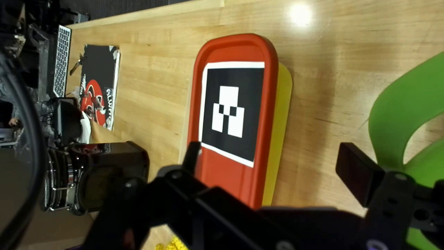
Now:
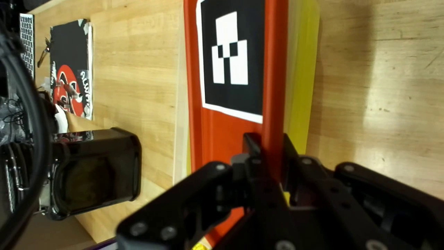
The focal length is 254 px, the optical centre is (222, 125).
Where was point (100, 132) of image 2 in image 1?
[117, 145]
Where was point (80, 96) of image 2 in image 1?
[104, 109]
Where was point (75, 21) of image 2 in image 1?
[107, 46]
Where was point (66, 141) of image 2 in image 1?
[90, 153]
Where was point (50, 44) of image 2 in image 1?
[83, 58]
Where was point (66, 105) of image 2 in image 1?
[91, 114]
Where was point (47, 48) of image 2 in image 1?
[80, 61]
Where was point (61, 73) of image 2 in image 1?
[90, 86]
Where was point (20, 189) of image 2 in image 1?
[54, 189]
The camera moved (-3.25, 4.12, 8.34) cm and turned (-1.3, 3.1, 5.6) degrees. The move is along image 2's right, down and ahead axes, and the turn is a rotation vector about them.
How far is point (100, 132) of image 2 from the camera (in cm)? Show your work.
Match in image 1: (117, 145)
Lens distortion: small
Without the rotation = (117, 145) rotated by (1.3, -3.1, -5.6) degrees = (103, 151)
Shift in y = 151 - 132 = 19 px
Pixels from centre = 151 - 125 = 26 px
Depth = (focal length · move down - pixels from centre · move ahead) / shift = (254 · 4.12 - 26 · 8.34) / 19 = (1046.48 - 216.84) / 19 = 829.64 / 19 = 43.7 cm
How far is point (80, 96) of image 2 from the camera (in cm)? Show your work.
Match in image 1: (104, 109)
Lens distortion: small
Without the rotation = (104, 109) rotated by (1.3, -3.1, -5.6) degrees = (85, 115)
Shift in y = 115 - 96 = 19 px
Pixels from centre = 115 - 125 = -10 px
Depth = (focal length · move down - pixels from centre · move ahead) / shift = (254 · 4.12 - (-10) · 8.34) / 19 = (1046.48 - (-83.4)) / 19 = 1129.88 / 19 = 59.5 cm
